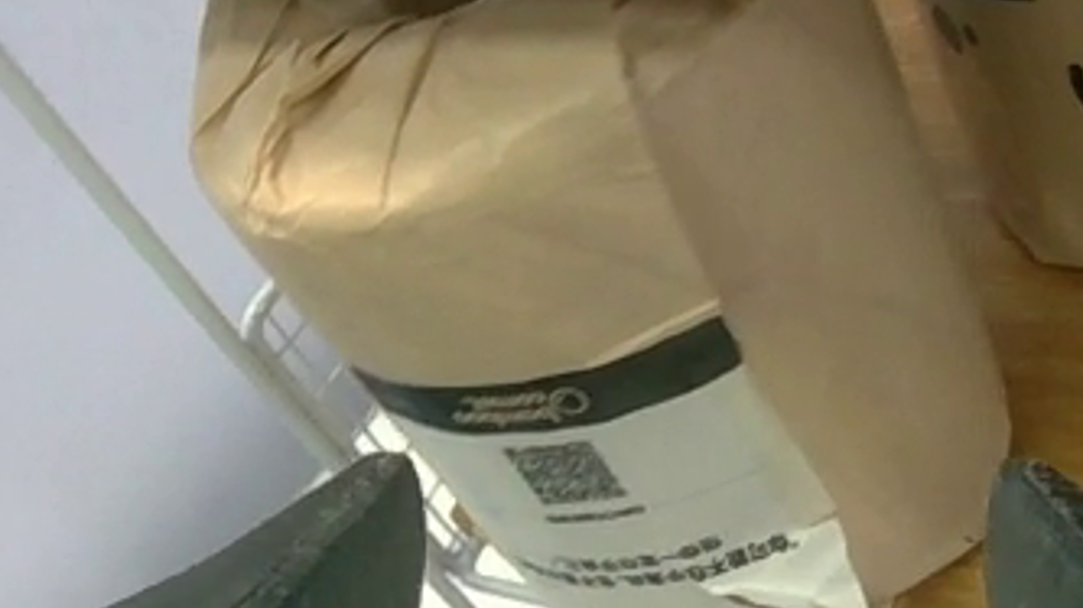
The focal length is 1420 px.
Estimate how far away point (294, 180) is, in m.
0.178
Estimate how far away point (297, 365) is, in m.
0.259
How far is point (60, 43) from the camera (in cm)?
61.0
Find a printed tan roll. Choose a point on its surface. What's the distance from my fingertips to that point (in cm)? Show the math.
Where the fingertips would meet: pixel (702, 486), depth ≈ 14.9 cm
Printed tan roll: pixel (564, 170), depth ≈ 16.8 cm
Forward = object depth - fingertip depth = 16.8 - 14.9 = 1.9 cm
Right of the fingertips ≈ -1.7 cm
Down from the fingertips ≈ -3.5 cm
Total distance = √(forward² + right² + down²) = √(1.9² + (-1.7)² + (-3.5)²) = 4.3 cm
